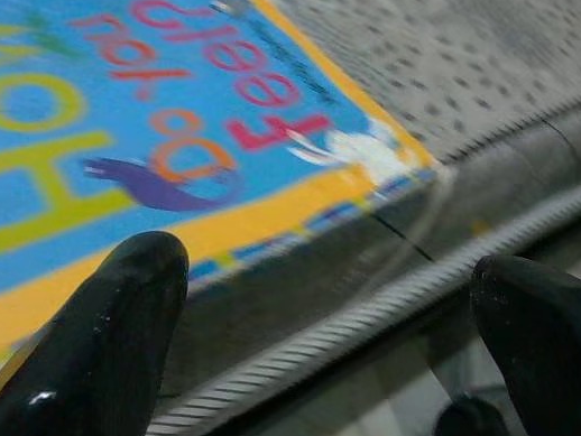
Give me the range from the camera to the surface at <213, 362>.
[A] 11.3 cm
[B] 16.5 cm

[B]

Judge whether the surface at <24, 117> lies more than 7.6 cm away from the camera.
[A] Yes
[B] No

[A]

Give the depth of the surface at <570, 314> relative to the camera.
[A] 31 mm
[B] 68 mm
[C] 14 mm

[B]

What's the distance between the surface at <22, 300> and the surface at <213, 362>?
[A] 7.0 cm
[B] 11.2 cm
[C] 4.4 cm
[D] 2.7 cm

[A]

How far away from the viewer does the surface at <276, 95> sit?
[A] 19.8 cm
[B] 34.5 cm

[A]

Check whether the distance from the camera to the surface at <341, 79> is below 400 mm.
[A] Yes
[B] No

[A]

